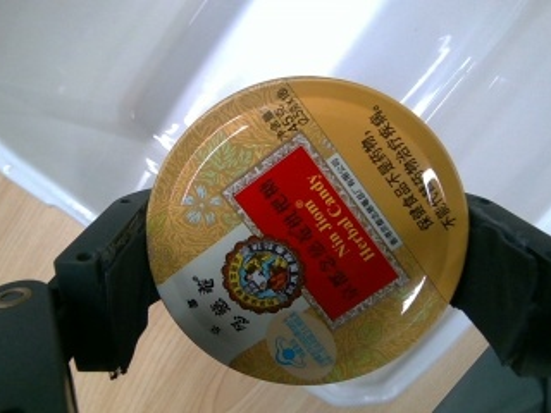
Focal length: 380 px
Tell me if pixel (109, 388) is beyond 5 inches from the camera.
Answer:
Yep
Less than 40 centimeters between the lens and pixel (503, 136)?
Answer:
Yep
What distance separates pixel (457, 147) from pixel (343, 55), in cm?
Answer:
9.0
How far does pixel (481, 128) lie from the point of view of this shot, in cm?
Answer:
23.4
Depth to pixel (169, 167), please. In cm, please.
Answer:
7.0
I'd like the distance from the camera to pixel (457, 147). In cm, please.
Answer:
23.5
